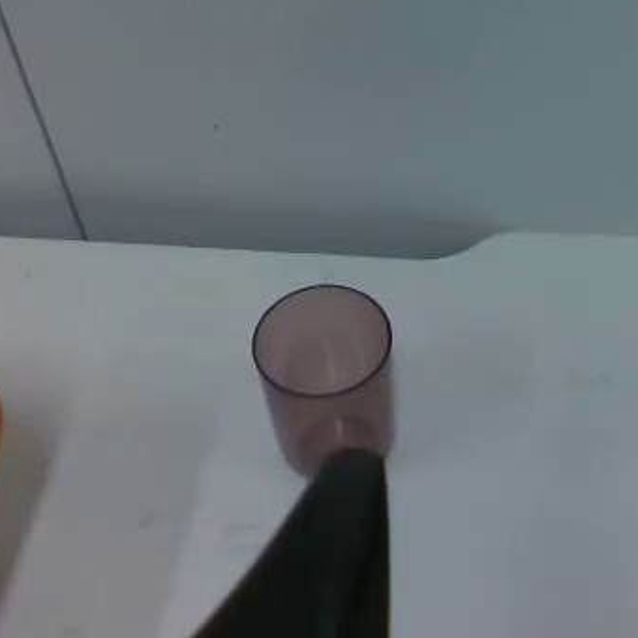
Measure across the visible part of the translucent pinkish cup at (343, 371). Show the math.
Physical span ≈ 6.4 cm
Edge pixels: (265, 393), (388, 360)
Span in the image = √((388 - 265)² + (393 - 360)²) = 127 px
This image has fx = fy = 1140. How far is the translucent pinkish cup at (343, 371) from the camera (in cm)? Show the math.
Distance from the camera = focal length × physical span / span in the image = 1140 × 6.4 / 127 = 57.4 cm
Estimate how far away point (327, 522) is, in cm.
9.7
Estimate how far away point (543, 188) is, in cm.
72.1
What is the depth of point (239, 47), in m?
0.656
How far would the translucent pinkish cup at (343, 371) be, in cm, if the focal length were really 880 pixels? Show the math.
Distance from the camera = focal length × physical span / span in the image = 880 × 6.4 / 127 = 44.3 cm
